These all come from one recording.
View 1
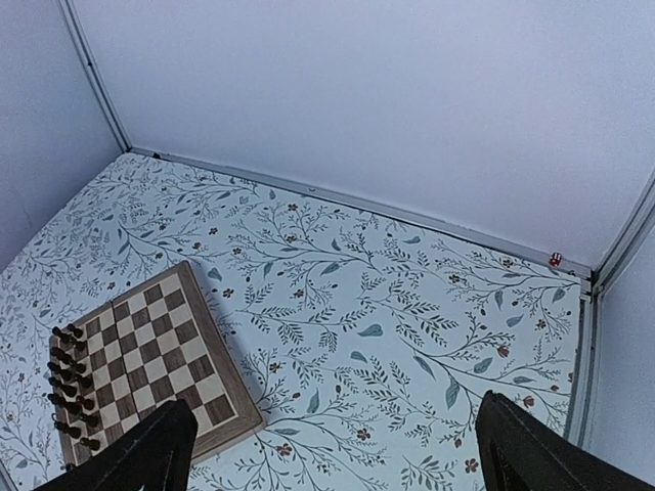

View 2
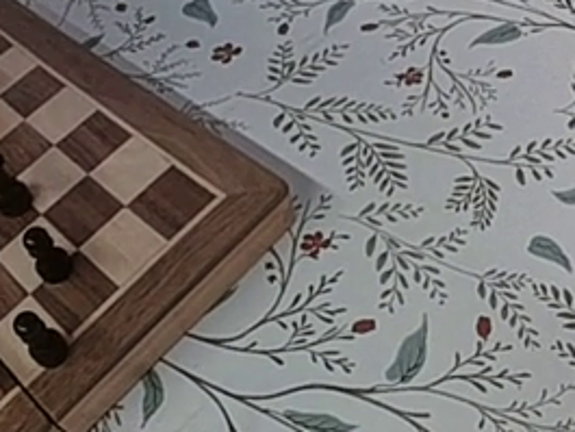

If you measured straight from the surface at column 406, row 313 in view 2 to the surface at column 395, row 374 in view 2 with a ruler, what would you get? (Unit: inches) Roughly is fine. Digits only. 1
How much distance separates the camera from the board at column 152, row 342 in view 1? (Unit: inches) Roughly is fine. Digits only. 17
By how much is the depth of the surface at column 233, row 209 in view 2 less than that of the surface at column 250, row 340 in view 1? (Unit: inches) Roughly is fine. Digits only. 5
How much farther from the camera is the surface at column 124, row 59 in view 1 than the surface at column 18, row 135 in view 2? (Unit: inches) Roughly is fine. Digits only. 11
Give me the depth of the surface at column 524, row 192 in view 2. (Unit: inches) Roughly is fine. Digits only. 13
